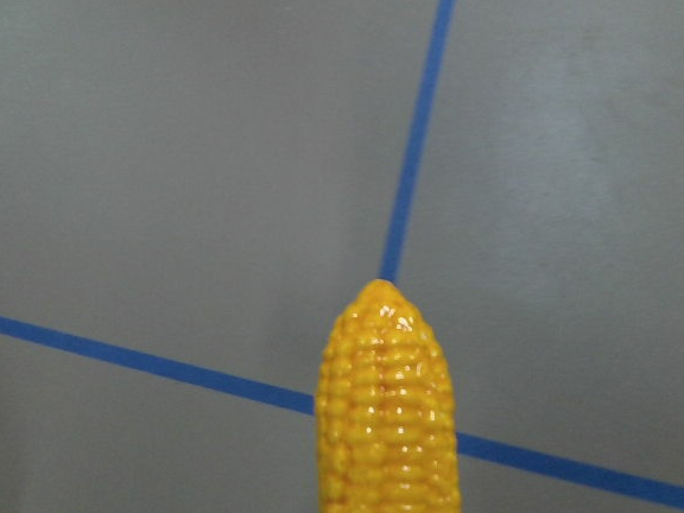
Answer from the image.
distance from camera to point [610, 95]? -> Roughly 0.314 m.
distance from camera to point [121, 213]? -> Roughly 0.337 m.
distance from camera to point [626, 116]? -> Roughly 0.308 m.
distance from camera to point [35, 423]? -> Roughly 0.304 m.
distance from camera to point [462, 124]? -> Roughly 0.322 m.
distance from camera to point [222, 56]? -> Roughly 0.364 m.
